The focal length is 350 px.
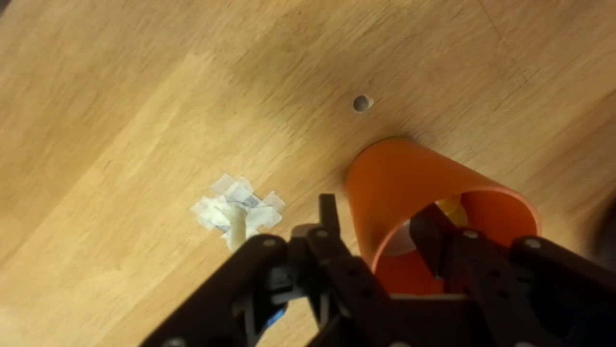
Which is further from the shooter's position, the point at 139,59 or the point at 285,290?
the point at 139,59

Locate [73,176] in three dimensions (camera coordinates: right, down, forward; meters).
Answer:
(-0.129, 0.000, 0.194)

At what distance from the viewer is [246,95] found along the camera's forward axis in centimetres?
18.9

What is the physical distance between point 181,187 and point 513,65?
20.6 cm

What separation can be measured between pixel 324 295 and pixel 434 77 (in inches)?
5.85

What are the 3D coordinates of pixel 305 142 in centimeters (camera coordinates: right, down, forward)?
(-0.2, -1.9, 20.7)

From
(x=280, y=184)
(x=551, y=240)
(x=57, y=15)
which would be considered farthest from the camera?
(x=551, y=240)

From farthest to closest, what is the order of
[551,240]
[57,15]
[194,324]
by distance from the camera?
[551,240]
[57,15]
[194,324]

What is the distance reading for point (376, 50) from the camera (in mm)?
189

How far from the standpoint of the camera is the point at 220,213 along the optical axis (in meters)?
0.219

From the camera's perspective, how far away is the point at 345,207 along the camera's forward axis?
23.2 centimetres

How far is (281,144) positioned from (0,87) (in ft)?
0.455

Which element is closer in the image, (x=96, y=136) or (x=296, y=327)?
(x=96, y=136)

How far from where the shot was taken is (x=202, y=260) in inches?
9.18

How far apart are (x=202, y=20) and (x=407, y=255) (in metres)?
0.163

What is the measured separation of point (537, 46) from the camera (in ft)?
0.663

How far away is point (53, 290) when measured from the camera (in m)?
0.226

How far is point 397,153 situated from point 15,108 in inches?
7.62

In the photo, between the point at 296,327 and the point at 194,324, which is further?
the point at 296,327

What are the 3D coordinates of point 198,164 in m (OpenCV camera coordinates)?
(-0.064, -0.007, 0.202)

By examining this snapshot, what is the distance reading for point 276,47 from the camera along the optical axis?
0.592 ft

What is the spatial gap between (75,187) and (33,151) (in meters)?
0.027

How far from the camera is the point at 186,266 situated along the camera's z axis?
234mm
